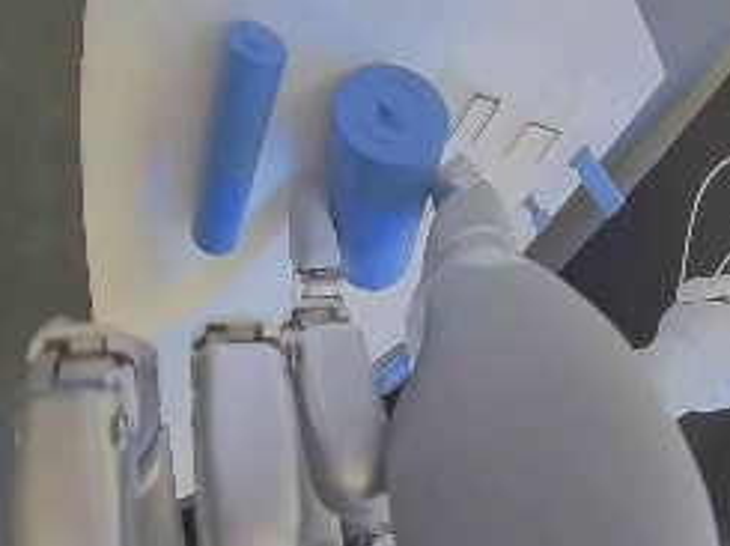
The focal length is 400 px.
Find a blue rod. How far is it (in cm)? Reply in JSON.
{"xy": [236, 135], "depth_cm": 8.0}
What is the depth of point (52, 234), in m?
0.081
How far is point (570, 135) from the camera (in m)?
0.243
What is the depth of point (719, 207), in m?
0.565
